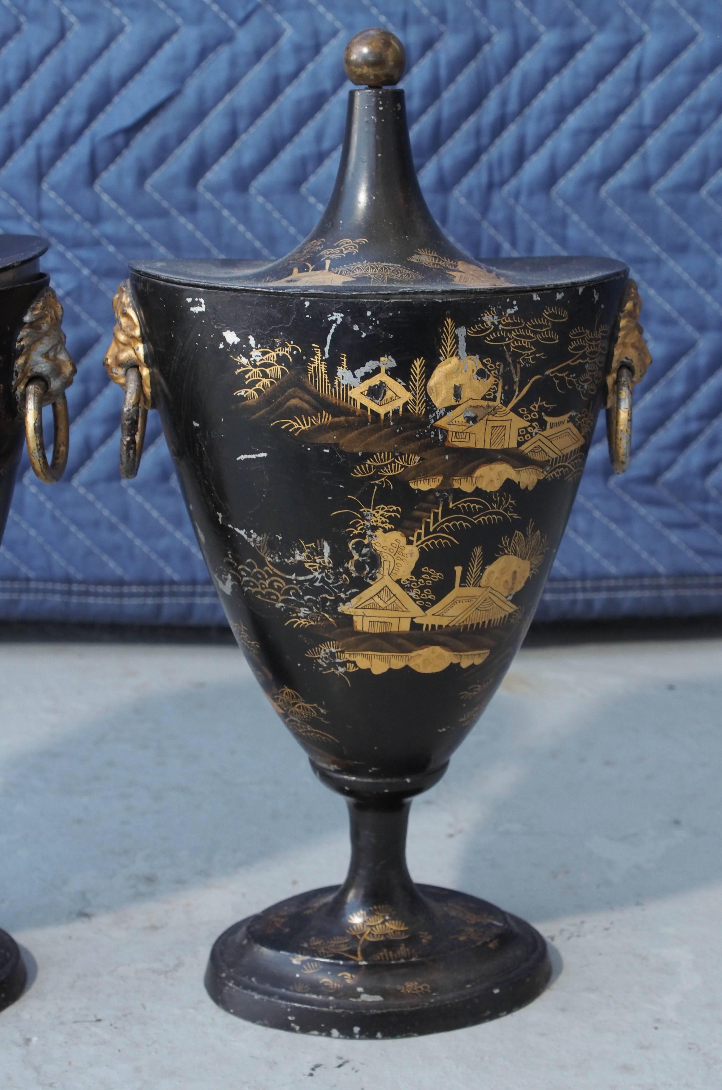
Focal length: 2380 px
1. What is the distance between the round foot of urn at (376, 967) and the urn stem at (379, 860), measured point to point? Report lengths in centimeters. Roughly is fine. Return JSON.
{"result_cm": 4}
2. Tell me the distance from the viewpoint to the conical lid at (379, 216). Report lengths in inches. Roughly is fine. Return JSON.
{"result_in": 30}
